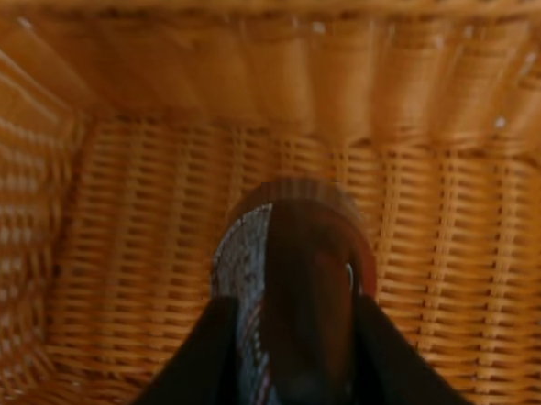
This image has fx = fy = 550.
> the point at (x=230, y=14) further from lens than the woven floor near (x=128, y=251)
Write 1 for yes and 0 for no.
0
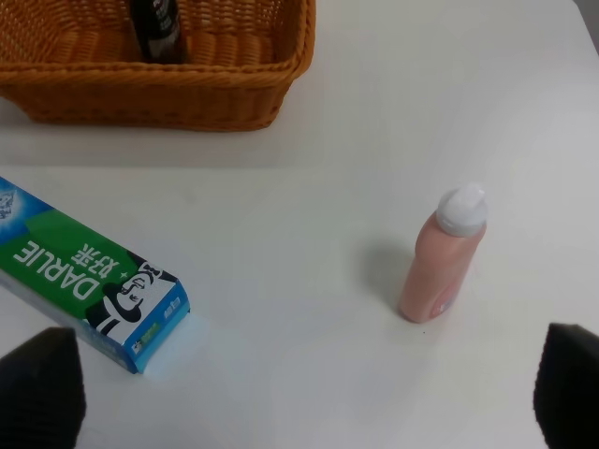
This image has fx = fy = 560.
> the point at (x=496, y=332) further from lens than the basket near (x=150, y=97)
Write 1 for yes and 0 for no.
0
